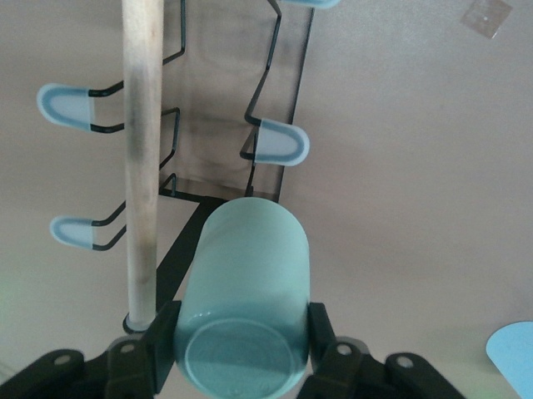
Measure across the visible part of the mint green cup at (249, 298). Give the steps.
True span ≈ 5.6 cm
Opposite edges: (184, 296), (308, 300)
Span in pixels = √((308 - 184)² + (300 - 296)²) = 124 px
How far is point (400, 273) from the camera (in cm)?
35.4
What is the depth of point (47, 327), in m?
0.444
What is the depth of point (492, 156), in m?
0.291
